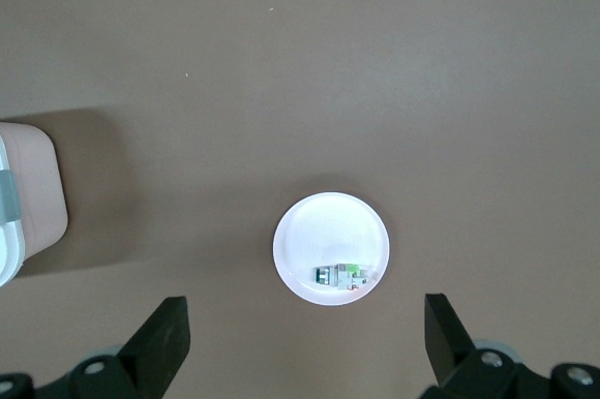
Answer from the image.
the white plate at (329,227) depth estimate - 64.5 centimetres
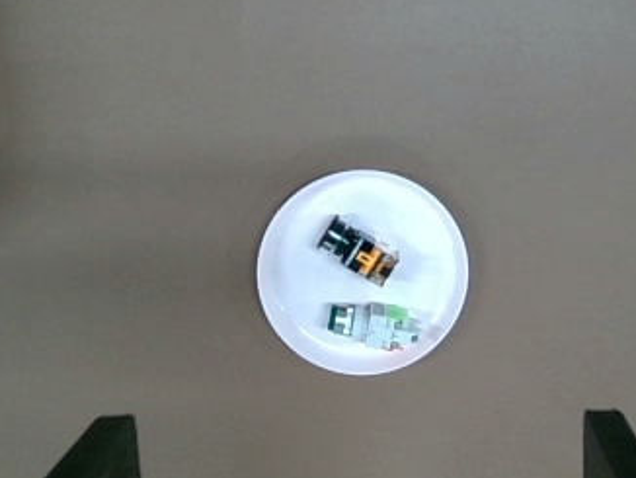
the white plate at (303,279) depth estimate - 67.3 centimetres
